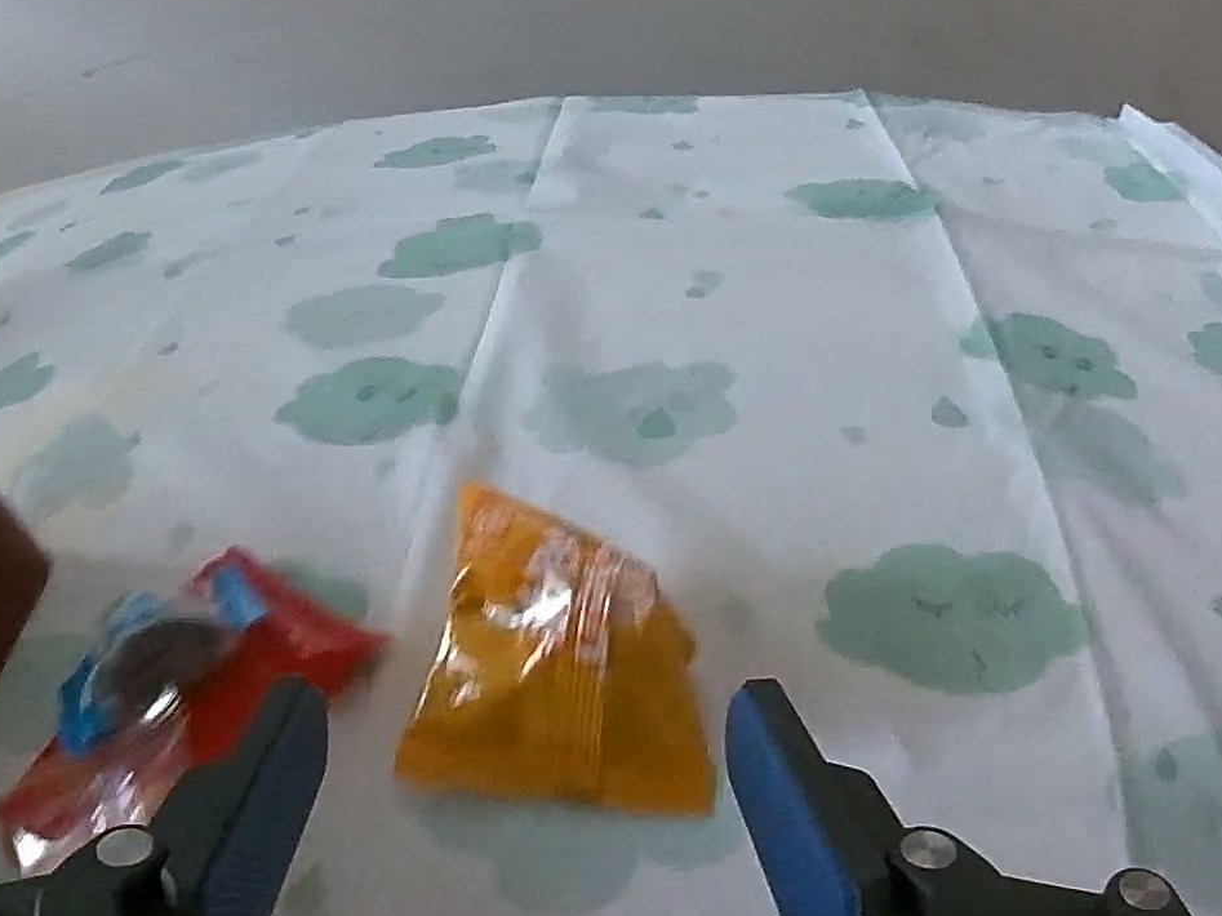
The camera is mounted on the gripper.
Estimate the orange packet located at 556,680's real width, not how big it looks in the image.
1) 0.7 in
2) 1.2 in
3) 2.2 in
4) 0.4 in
3

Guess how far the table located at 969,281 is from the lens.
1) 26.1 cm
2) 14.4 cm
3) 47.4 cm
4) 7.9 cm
1

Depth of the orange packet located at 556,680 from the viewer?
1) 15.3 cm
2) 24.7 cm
1

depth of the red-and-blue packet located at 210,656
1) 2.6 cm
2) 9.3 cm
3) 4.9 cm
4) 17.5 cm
4

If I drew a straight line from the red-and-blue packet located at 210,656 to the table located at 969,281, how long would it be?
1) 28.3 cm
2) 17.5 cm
1

